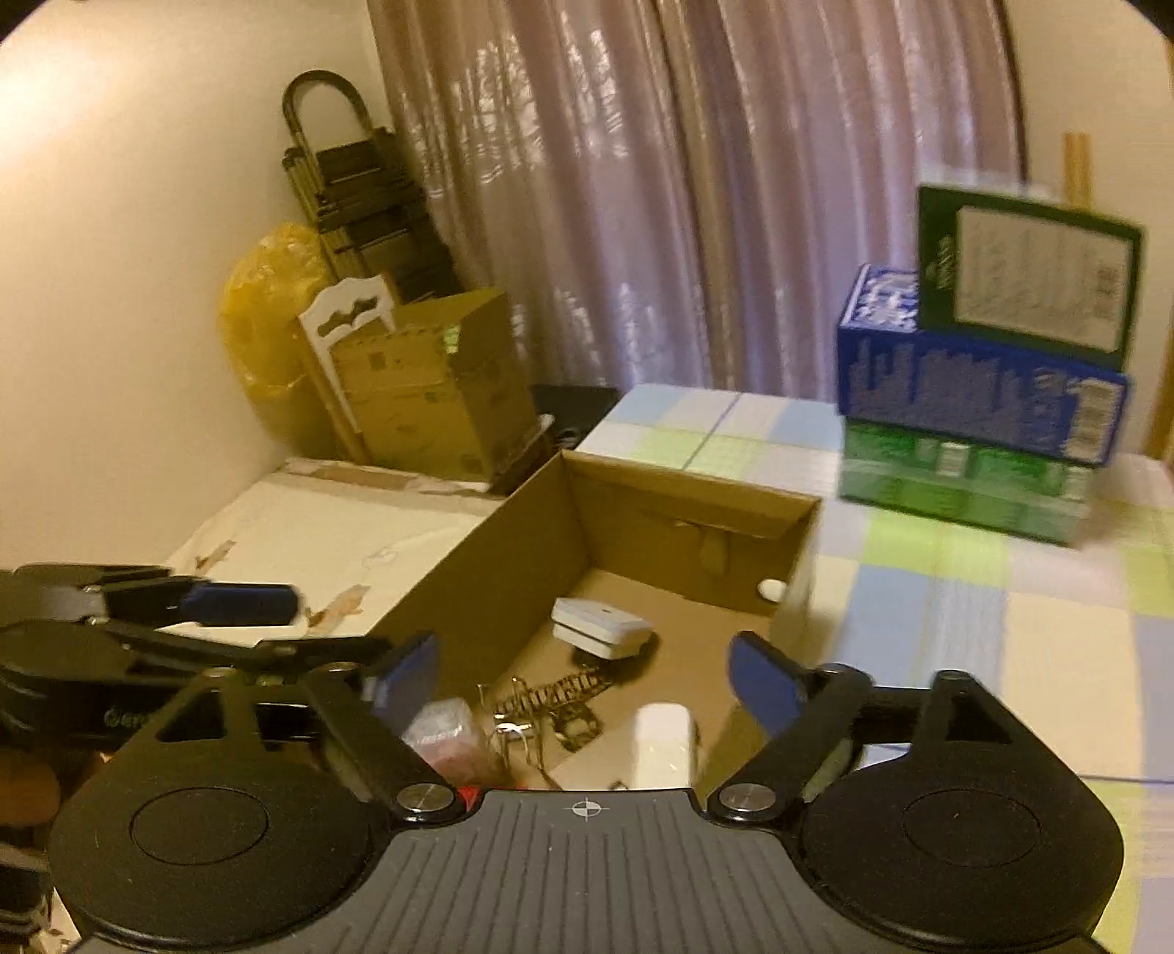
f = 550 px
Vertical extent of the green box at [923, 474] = 0.085 meters
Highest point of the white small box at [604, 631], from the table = 0.058 meters
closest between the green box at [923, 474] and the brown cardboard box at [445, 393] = the green box
